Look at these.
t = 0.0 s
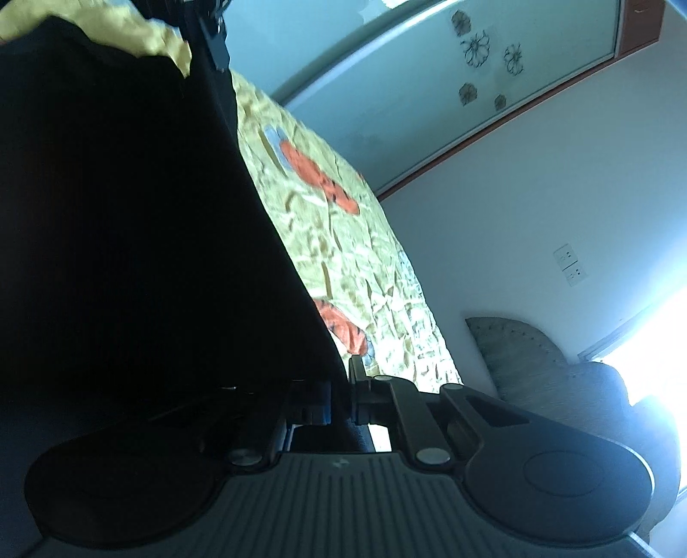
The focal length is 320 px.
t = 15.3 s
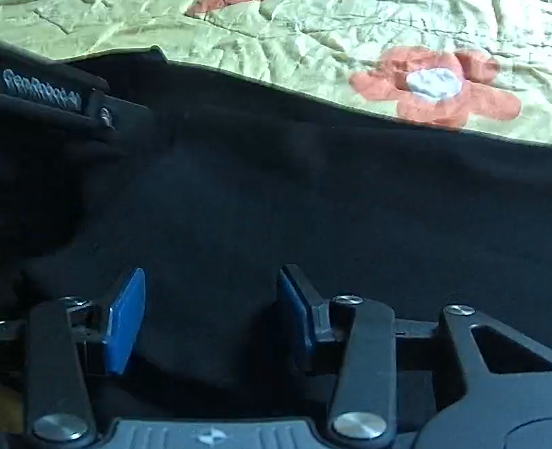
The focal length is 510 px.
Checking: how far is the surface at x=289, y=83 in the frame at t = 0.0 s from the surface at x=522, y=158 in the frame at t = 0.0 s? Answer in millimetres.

about 1160mm

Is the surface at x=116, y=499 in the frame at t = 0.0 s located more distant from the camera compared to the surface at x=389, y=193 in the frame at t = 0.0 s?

no

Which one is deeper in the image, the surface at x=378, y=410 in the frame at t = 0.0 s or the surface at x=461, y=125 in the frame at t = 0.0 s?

the surface at x=461, y=125 in the frame at t = 0.0 s

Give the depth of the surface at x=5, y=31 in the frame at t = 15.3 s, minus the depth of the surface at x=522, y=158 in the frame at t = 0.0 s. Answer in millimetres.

-929mm

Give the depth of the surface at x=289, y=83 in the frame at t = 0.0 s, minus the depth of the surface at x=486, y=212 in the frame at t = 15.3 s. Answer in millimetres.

646mm

